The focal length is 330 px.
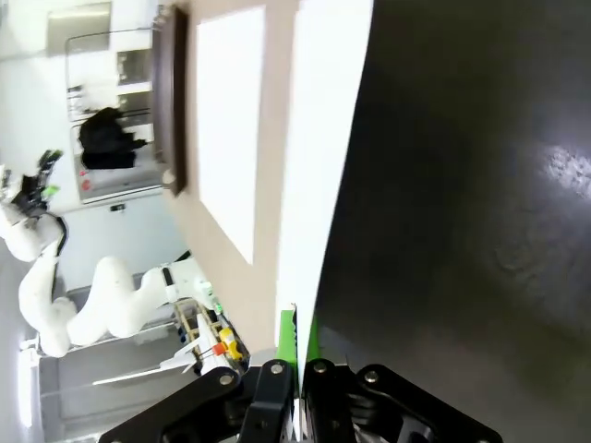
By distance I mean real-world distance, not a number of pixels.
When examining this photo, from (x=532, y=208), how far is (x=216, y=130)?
0.40 meters

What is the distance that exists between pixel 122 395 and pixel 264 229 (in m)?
3.42

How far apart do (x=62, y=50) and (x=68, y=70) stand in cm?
26.9

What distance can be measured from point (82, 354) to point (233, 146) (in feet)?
12.89

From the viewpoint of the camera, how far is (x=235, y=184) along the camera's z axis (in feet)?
1.34

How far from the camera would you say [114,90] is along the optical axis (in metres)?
3.29

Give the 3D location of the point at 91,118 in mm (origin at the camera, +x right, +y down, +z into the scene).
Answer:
(-2396, -1284, 3219)

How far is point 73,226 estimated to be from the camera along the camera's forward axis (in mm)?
3724

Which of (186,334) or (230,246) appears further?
(186,334)

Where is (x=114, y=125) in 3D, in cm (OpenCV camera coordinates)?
(-216.4, -121.9, 341.3)

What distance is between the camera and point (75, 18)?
2545 millimetres

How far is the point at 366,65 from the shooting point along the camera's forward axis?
17.8 cm

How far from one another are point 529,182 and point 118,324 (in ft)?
3.16

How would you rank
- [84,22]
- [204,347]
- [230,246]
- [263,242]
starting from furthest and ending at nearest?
[84,22] > [204,347] > [230,246] > [263,242]

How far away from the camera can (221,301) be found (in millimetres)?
595

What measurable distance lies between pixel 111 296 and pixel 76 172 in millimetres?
3631

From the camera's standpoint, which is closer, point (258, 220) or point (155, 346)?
point (258, 220)

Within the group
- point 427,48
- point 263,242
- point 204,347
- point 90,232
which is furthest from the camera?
point 90,232

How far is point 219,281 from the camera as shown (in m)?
0.57

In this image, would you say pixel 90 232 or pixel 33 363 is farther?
pixel 90 232

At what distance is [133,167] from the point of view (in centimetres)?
391.4

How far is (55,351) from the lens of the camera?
32.63 inches

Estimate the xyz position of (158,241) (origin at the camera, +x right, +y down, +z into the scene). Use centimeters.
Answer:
(-199.1, 17.9, 448.9)
